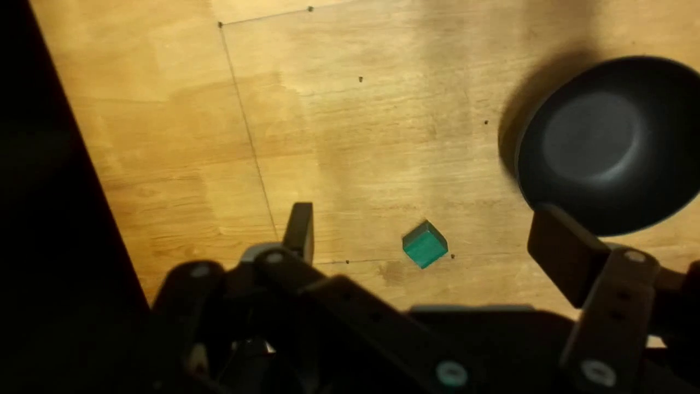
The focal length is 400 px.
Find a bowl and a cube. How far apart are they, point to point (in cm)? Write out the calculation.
Bowl: at (612, 142), depth ≈ 45.7 cm
Cube: at (425, 245), depth ≈ 54.5 cm
Difference across the image ≈ 23.4 cm
Depth difference = 54.5 - 45.7 = 8.8 cm
Total distance = sqrt(difference across the image^2 + depth difference^2) = sqrt(23.4^2 + 8.8^2) = 25.0 cm
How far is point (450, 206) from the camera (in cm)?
53.6
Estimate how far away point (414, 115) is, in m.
0.50
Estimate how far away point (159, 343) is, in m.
0.08
